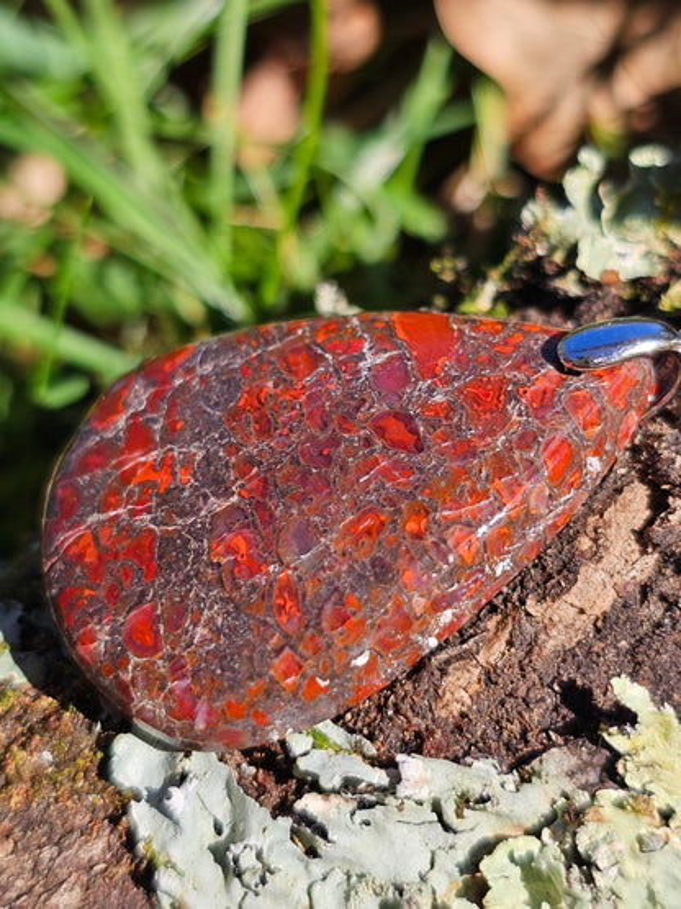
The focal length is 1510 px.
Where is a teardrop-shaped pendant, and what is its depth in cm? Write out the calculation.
Location: (315, 510)
Opposite edges: (59, 623), (653, 362)
Size in pixels = sqrt((653 - 59)^2 + (623 - 362)^2) = 649 px
Real size ≈ 4.2 cm
Distance = focal length * real size / size in pixels = 1510 * 4.2 / 649 = 9.8 cm
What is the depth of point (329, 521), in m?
0.10
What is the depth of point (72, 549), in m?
0.10
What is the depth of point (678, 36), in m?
0.11
